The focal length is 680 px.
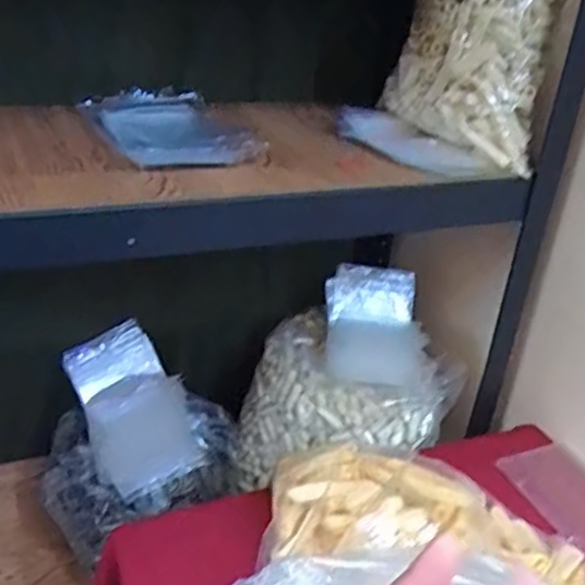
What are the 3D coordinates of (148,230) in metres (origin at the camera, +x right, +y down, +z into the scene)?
(-0.121, -0.052, 0.568)

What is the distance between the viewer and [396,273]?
3.009 ft

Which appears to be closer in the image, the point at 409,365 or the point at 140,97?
the point at 140,97

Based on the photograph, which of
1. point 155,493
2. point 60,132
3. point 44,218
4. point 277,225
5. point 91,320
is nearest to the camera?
point 44,218

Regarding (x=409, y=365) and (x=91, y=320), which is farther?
(x=91, y=320)

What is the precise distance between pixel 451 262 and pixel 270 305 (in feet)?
0.886

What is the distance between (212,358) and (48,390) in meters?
0.247

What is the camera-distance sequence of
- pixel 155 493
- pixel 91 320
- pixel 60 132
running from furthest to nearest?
pixel 91 320
pixel 155 493
pixel 60 132

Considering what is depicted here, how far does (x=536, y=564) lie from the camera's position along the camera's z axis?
57.3cm

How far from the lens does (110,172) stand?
61.4 centimetres

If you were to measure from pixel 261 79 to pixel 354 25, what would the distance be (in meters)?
0.164

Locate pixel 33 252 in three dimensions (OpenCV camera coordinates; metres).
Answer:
(-0.206, -0.031, 0.530)

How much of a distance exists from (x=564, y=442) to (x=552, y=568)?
0.289 metres

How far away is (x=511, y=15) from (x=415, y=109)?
0.141 metres

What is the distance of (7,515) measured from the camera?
897 millimetres

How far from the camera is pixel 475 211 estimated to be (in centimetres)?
73.2

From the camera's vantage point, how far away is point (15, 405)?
990 mm

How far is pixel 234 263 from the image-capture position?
38.37 inches

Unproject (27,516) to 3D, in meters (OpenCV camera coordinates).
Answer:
(-0.347, 0.293, 0.897)

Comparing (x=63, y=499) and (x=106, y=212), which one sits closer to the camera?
(x=106, y=212)

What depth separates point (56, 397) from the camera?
1.011 meters

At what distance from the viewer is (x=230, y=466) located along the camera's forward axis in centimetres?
90.2

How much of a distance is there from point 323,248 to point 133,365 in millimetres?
327
